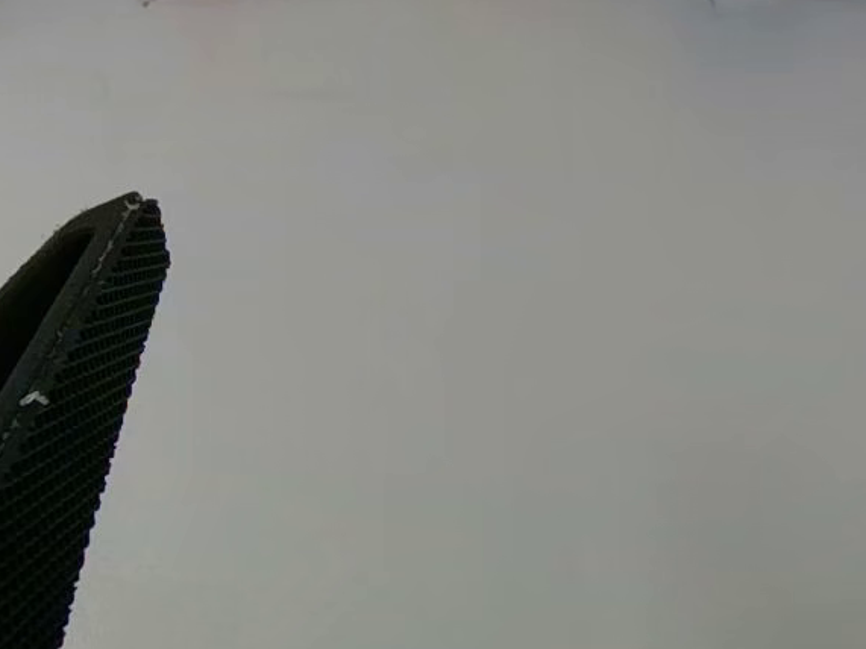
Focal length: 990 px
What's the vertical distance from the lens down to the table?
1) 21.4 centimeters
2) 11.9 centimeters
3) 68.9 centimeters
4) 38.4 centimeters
1)
